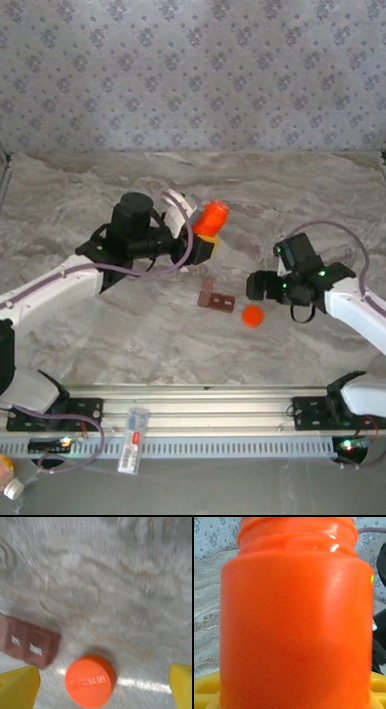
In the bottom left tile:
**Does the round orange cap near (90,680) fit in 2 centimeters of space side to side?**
no

